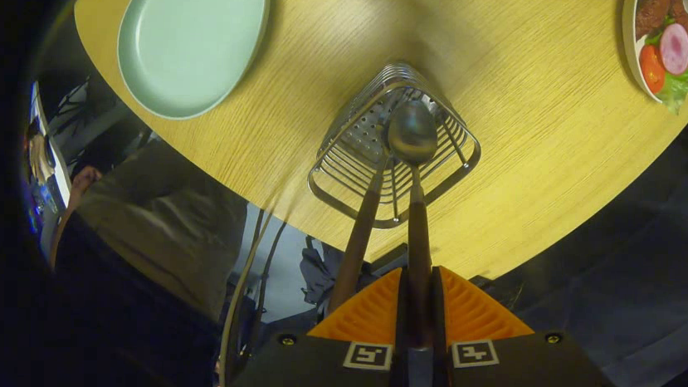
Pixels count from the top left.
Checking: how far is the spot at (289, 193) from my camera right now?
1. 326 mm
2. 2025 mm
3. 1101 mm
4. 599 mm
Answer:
1. 326 mm
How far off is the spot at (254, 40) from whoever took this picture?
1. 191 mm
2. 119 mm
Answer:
1. 191 mm
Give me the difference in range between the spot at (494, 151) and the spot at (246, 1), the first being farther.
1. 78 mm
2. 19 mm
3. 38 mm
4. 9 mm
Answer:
1. 78 mm
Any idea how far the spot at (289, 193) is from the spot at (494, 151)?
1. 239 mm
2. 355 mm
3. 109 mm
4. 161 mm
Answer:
1. 239 mm
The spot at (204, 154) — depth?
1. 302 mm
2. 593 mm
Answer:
1. 302 mm
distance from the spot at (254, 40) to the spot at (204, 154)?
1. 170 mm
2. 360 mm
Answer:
1. 170 mm
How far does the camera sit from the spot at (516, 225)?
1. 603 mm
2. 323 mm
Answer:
2. 323 mm
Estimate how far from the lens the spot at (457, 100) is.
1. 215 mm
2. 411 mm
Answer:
1. 215 mm
